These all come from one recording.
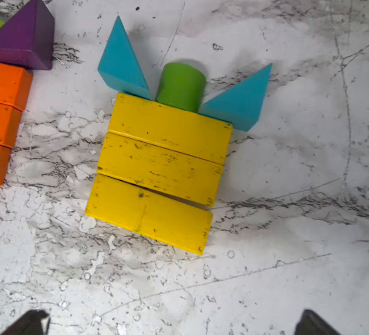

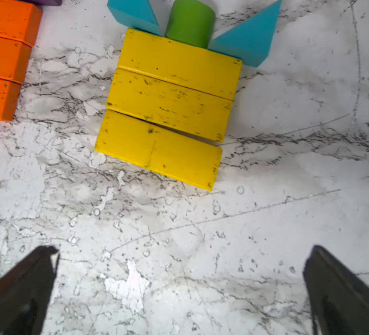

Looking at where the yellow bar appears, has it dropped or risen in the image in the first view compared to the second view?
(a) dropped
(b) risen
a
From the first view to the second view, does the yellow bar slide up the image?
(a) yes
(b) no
a
